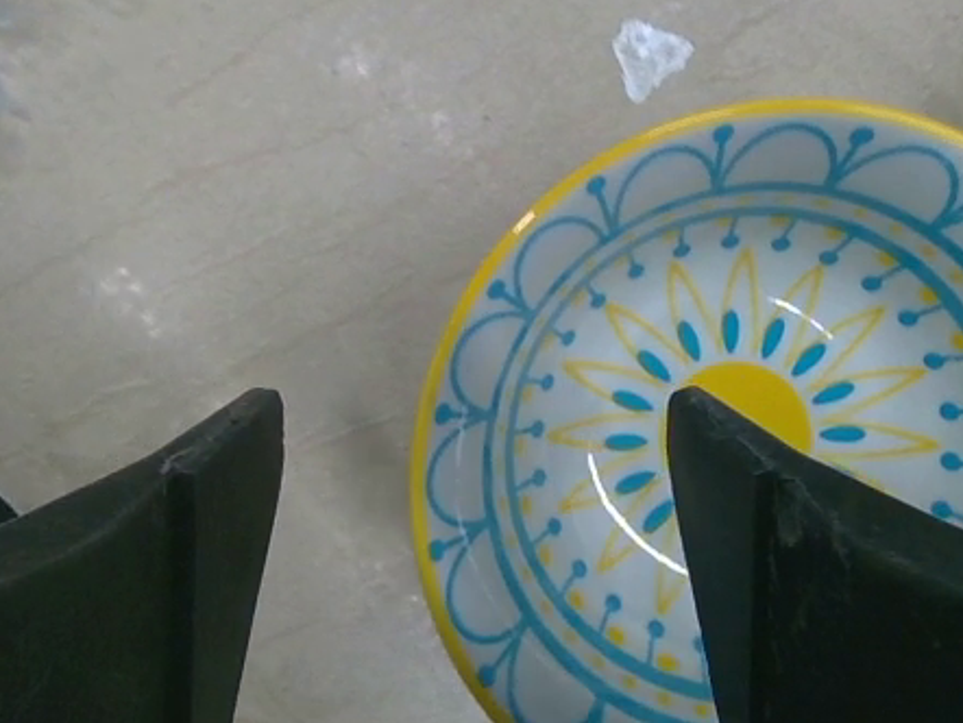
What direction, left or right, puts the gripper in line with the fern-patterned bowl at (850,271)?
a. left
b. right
b. right
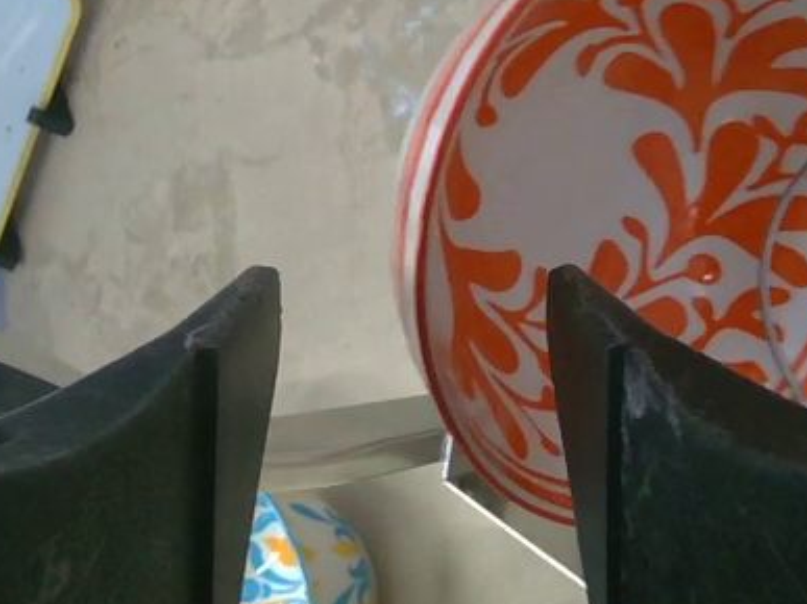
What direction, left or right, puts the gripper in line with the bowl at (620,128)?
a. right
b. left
a. right
